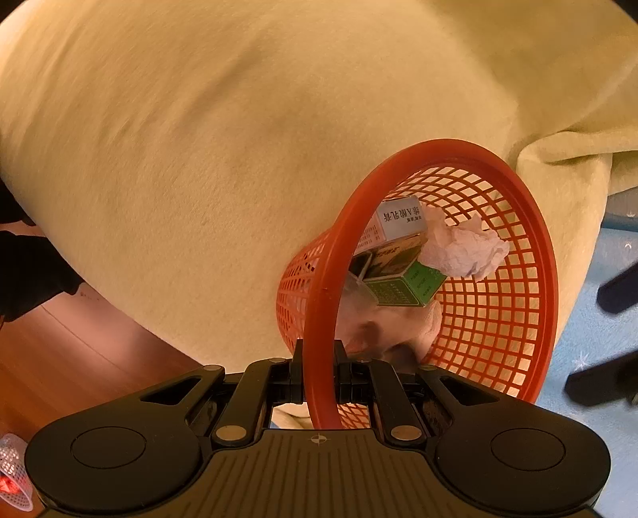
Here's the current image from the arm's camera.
Please report how much more distance separates the camera from the pale yellow blanket at (199, 159) than from the crumpled white tissue at (466, 251). Roughly 3.5 in farther from the camera.
Tell me which of the spot at pixel (538, 213) and the spot at pixel (418, 125) sits nearer to the lens. The spot at pixel (538, 213), by the look of it.
Between the pale yellow blanket at (199, 159) and the spot at pixel (538, 213), how far is it? I get 10.6 in.
Estimate how far the crumpled white tissue at (466, 251) lies from the spot at pixel (554, 145) in the physical scene. ~13.5 in
What's the distance from my viewpoint to the spot at pixel (412, 40)? I'd estimate 10.9 in.
Which is further off, the spot at pixel (209, 142) or the spot at pixel (483, 450)? the spot at pixel (209, 142)
